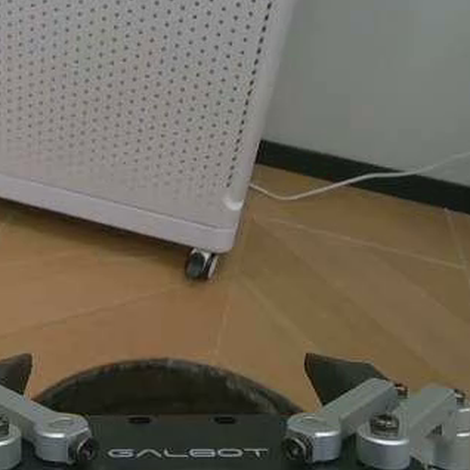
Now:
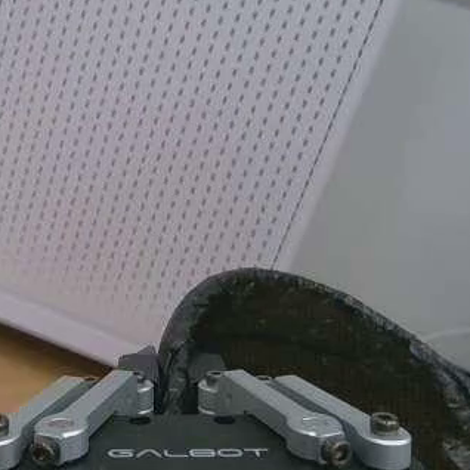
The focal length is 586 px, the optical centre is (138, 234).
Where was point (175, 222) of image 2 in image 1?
[151, 102]
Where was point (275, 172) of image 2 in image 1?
[229, 45]
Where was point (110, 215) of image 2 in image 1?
[96, 104]
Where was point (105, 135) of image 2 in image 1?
[78, 34]
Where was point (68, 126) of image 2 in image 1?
[46, 31]
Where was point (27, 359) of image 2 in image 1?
[58, 231]
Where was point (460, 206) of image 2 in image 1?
[465, 29]
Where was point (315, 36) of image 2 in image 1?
out of view
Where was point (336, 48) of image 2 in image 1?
out of view
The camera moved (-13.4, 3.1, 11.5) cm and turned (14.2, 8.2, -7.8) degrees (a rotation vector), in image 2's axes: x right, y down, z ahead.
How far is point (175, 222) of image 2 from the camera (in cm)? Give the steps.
Match in image 1: (151, 102)
Lens distortion: small
With the camera's turn undone = (151, 102) rotated by (-14.2, -8.2, 7.8) degrees = (75, 246)
Shift in x = 75 - 175 = -100 px
Pixels from centre = 75 - 138 = -63 px
Depth = (focal length · move right - pixels from centre · move ahead) / shift = (586 · (-13.4) - (-63) · 11.5) / (-100) = (-7852.4 - (-724.5)) / (-100) = -7127.9 / (-100) = 71.3 cm
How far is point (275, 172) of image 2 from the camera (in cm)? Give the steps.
Match in image 1: (229, 45)
Lens distortion: small
With the camera's turn undone = (229, 45) rotated by (-14.2, -8.2, 7.8) degrees = (156, 205)
Shift in x = 156 - 275 = -119 px
Pixels from centre = 156 - 138 = 18 px
Depth = (focal length · move right - pixels from centre · move ahead) / shift = (586 · (-13.4) - 18 · 11.5) / (-119) = (-7852.4 - 207) / (-119) = -8059.4 / (-119) = 67.7 cm
